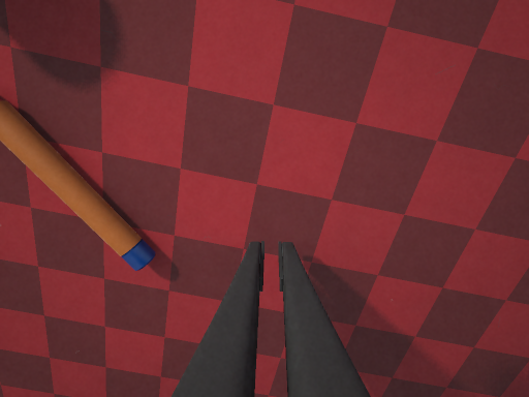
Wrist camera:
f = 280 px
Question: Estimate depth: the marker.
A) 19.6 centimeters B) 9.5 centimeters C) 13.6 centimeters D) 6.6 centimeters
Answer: C)

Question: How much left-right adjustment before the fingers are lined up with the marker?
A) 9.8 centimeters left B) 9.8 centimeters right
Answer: A)

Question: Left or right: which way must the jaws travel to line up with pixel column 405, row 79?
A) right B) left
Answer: A)

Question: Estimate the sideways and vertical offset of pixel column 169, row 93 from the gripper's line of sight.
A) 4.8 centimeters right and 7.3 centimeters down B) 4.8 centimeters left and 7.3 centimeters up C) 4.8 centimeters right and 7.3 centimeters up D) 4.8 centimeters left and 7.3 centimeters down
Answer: B)

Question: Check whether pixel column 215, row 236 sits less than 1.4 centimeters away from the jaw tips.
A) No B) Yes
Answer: A)

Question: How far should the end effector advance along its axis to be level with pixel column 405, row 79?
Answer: 1.7 centimeters

